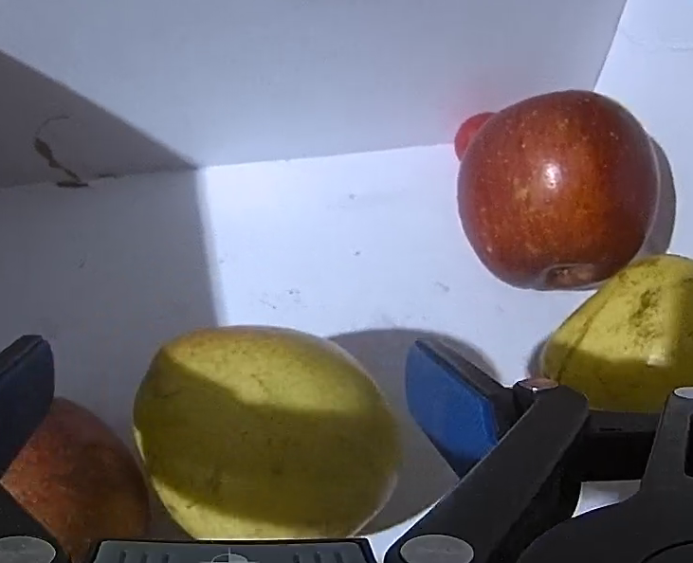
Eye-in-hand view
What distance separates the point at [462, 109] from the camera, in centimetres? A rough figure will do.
28 centimetres.
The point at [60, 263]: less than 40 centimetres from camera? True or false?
True.
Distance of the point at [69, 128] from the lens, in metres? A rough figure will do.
0.24 metres.
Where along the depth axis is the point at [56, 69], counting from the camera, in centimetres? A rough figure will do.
22 centimetres.
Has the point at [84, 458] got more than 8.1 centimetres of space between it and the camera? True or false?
True.
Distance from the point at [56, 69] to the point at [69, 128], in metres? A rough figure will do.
0.03 metres.
